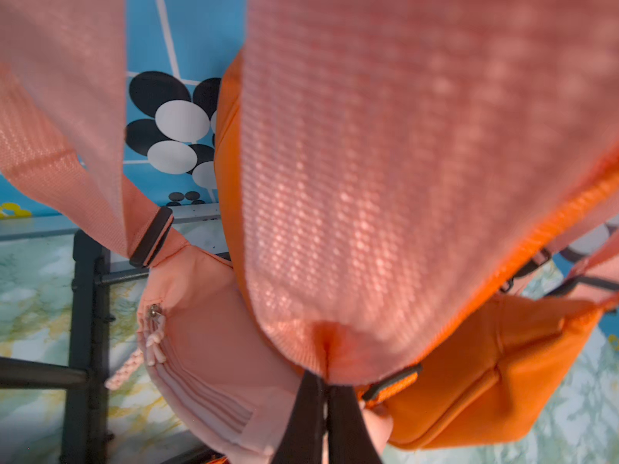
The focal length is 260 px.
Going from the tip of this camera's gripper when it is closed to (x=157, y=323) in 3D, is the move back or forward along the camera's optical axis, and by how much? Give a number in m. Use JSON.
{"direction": "forward", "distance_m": 0.161}

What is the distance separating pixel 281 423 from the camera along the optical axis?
0.07 metres

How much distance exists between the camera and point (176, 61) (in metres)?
0.25

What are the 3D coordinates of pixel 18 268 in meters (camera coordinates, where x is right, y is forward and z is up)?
(-0.319, 0.303, -0.037)

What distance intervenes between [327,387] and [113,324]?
32.8 centimetres

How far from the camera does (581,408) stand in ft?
1.38

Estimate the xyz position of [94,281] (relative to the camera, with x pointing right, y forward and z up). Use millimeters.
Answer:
(-235, 298, -50)

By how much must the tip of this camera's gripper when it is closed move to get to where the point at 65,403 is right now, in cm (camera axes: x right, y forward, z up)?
(-22.6, 15.8, -10.1)

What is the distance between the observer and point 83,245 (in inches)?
12.29

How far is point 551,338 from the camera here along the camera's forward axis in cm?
10.4

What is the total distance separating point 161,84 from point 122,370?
0.28m

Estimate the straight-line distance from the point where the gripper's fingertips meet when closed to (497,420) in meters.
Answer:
0.10

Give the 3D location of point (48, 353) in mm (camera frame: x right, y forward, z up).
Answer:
(-261, 279, -113)

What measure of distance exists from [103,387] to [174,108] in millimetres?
275

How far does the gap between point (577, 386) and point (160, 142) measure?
0.74 metres

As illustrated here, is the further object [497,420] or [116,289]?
[116,289]

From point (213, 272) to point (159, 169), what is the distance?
6.58 inches

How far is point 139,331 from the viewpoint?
259mm

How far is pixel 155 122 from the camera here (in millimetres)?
295

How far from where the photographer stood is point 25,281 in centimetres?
29.9

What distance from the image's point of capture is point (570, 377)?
441 millimetres

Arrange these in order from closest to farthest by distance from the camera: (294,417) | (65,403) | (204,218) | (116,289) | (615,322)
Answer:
(294,417) < (65,403) < (116,289) < (204,218) < (615,322)

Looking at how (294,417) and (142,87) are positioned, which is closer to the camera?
(294,417)

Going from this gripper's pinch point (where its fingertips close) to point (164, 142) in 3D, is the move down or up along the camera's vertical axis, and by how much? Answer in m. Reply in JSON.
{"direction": "up", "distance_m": 0.148}

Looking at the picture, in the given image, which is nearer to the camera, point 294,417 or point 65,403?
point 294,417

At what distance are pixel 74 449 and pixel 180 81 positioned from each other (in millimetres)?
328

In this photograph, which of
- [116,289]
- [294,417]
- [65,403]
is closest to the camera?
[294,417]
